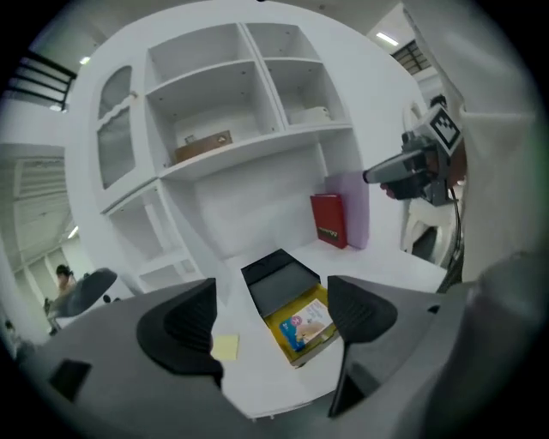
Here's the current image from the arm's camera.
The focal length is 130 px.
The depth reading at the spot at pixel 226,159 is 16.6 in.
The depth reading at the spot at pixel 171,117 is 16.0 in.
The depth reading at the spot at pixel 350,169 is 20.3 in.
